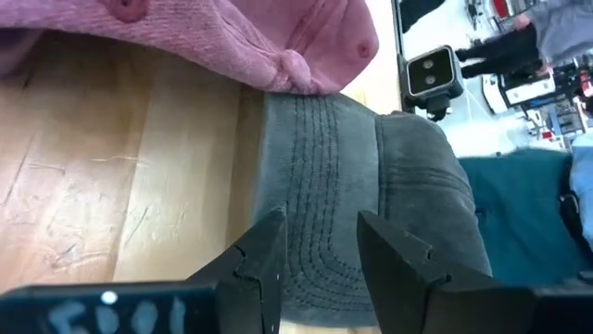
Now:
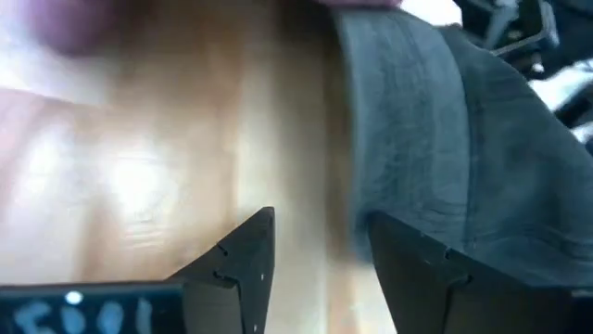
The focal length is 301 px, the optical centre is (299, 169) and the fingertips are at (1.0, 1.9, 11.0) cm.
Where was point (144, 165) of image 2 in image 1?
[32, 170]
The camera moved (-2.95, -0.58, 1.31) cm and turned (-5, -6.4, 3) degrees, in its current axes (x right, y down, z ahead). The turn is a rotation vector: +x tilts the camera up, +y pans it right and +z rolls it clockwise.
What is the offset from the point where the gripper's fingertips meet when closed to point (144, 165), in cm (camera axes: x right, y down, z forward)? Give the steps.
In image 1: (32, 170)
Lens distortion: small
Without the rotation = (32, 170) rotated by (5, 6.4, -3) degrees = (86, 157)
Disparity in x = 86 − 144 = -58 px
Pixels from centre = 86 − 299 = -213 px
Depth = (focal length × move right − pixels from centre × move ahead) / disparity = (301 × (-2.95) − (-213) × 1.31) / (-58) = (-887.95 − (-279.03)) / (-58) = -608.92 / (-58) = 10.5 cm
Right of the camera = (x − centre x) × depth / focal length = (144 − 299) × 10.5 / 301 = -5.4 cm
Down from the camera = (y − centre y) × depth / focal length = (165 − 169) × 10.5 / 301 = -0.1 cm
Offset = (right, down, depth) − fingertips = (-5.4, -0.1, 10.5) − (1.0, 1.9, 11.0) = (-6.4, -2.0, -0.5) cm
Is that point where the fingertips would close? no
